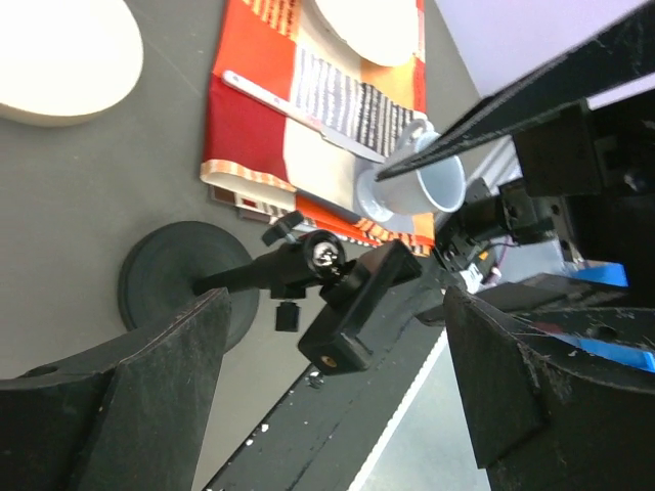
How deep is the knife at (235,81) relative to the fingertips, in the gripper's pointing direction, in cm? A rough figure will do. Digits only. 28
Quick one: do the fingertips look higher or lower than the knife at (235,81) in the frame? lower
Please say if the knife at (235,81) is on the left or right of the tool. left
